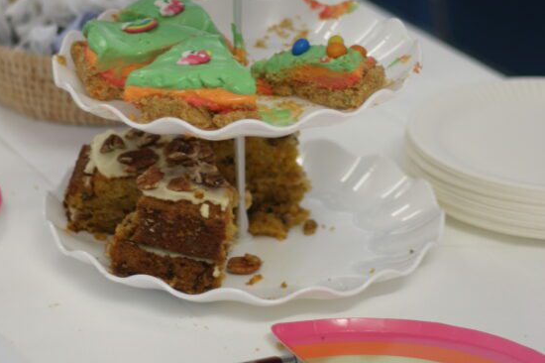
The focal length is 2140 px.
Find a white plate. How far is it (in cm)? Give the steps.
Location: (316, 262)
Edge pixels: (63, 253), (441, 216)
Apparent span = sqrt((441 - 63)**2 + (253 - 216)**2) = 380 px
Real span ~ 25.2 cm
Depth = focal length * real span / apparent span = 2140 * 25.2 / 380 = 141.9 cm
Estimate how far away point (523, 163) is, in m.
1.51
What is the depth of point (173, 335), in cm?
133.4
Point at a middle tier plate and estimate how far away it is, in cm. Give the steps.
Location: (260, 45)
Edge pixels: (71, 96), (415, 39)
Apparent span = sqrt((415 - 71)**2 + (96 - 39)**2) = 349 px
Real span ~ 23.9 cm
Depth = focal length * real span / apparent span = 2140 * 23.9 / 349 = 146.6 cm
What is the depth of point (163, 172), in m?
1.37
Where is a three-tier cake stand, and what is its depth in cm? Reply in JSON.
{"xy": [278, 120], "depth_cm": 132.8}
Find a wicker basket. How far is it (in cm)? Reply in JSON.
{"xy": [35, 69], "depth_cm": 156.7}
